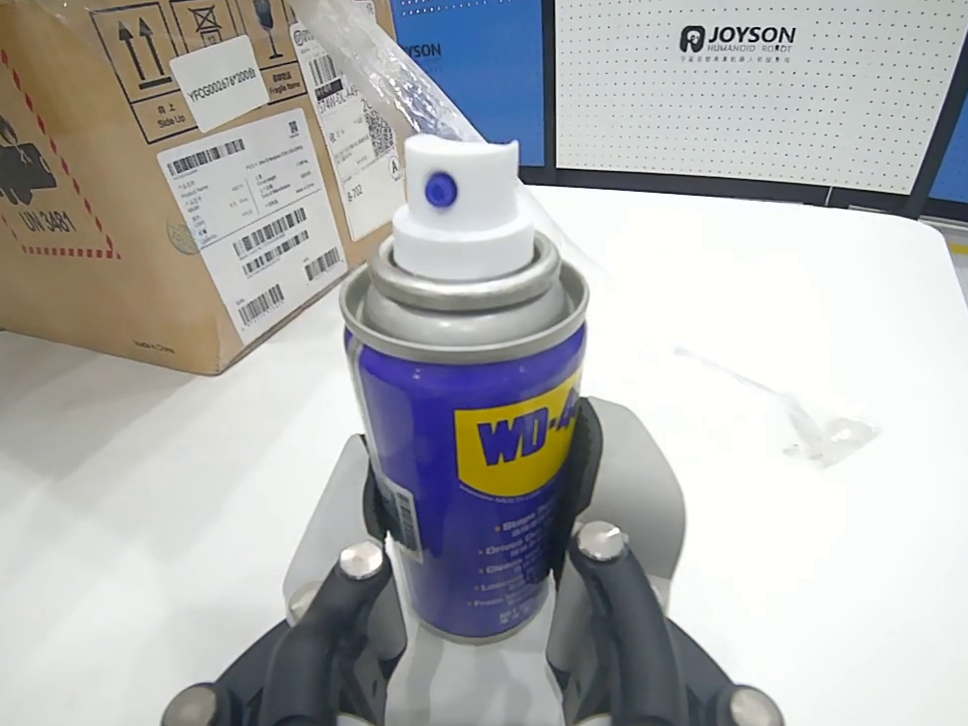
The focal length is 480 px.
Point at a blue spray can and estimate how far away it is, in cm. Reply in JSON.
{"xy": [467, 312], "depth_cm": 7.9}
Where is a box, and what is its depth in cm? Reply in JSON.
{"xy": [117, 147], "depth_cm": 18.6}
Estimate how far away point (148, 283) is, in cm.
22.5
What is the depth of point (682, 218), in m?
0.30
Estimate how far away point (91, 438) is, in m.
0.22
